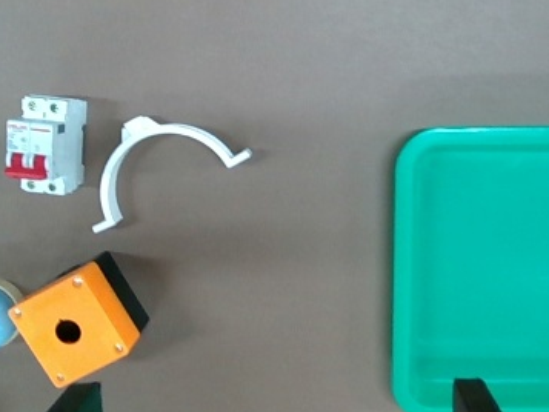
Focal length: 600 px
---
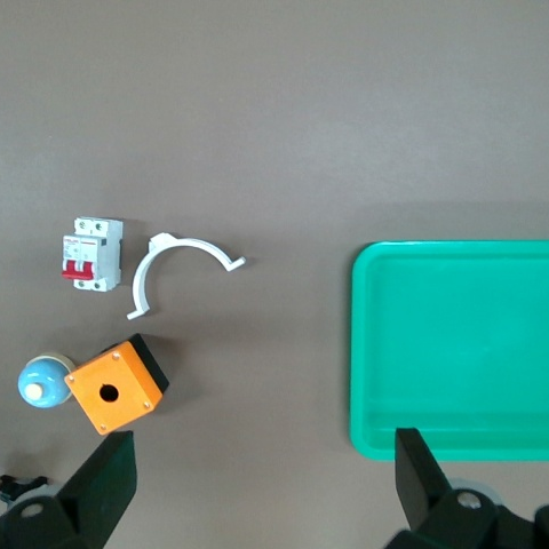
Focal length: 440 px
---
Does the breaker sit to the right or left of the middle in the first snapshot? left
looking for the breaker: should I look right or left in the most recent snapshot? left
